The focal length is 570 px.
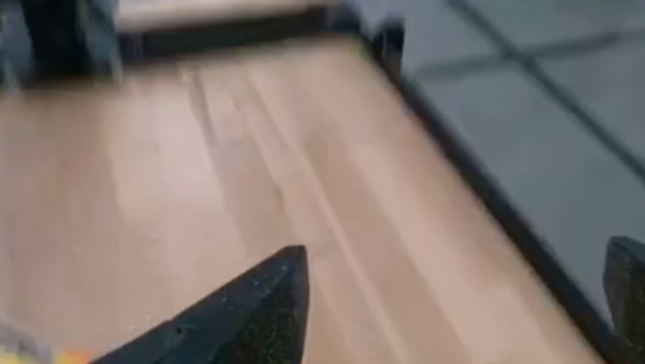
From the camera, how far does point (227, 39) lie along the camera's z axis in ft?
2.52

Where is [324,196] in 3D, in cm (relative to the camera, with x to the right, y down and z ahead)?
(0.4, 1.4, 58.5)

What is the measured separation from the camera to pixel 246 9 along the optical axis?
2.679 ft

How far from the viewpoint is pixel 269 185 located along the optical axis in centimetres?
59.5

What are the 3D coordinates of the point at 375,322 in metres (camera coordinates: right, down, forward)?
(0.045, 0.118, 0.481)

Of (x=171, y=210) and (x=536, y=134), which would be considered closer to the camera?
(x=171, y=210)

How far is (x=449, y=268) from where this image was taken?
52.3 cm

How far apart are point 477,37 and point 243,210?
7.189 ft

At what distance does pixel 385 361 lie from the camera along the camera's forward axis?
456 mm

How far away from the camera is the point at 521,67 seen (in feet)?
7.67

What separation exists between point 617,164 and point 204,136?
1.73m

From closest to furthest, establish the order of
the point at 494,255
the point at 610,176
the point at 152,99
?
the point at 494,255 → the point at 152,99 → the point at 610,176

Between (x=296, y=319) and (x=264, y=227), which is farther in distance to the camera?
(x=264, y=227)

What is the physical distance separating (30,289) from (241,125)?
265mm

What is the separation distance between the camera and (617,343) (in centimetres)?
44.9

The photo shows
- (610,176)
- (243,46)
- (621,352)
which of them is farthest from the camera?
(610,176)

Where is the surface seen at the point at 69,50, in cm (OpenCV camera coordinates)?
(-28.6, -15.1, 69.6)

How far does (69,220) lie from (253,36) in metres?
0.35

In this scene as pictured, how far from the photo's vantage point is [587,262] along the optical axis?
5.256 feet

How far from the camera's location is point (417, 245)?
1.776 feet

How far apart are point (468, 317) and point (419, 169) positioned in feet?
0.61

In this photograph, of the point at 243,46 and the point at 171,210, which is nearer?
the point at 171,210

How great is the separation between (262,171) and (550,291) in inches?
12.17
